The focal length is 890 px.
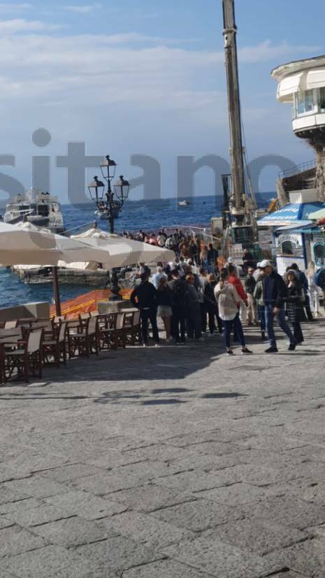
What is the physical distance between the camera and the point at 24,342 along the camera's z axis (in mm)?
13068

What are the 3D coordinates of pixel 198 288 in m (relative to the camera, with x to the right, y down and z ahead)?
(0.76, -0.02, 18.71)

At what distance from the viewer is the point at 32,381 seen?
13043 millimetres

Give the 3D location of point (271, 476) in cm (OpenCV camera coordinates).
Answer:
(82, 140, 681)

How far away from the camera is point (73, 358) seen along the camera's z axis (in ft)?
52.9

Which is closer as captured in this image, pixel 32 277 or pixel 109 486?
pixel 109 486

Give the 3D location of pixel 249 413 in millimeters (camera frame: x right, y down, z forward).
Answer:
(895, 1268, 9273)

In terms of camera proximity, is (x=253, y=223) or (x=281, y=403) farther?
(x=253, y=223)

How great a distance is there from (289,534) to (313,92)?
35649 mm

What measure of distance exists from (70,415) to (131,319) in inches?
290

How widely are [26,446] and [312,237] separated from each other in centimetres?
1474

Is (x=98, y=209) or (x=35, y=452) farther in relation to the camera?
(x=98, y=209)

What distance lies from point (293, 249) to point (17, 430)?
15601 millimetres

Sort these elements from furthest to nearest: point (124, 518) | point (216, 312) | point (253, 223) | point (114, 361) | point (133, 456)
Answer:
point (253, 223) → point (216, 312) → point (114, 361) → point (133, 456) → point (124, 518)

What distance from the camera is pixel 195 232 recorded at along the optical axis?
2095 inches

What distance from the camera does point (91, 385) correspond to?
1217 centimetres

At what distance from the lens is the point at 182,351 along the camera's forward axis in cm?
1604

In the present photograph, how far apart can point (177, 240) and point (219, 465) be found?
42932 mm

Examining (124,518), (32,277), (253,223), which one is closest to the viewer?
(124,518)

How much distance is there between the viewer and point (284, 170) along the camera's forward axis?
152ft

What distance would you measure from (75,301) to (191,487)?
21.3m

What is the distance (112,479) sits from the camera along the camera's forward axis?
22.8ft

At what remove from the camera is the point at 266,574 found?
4.93 metres
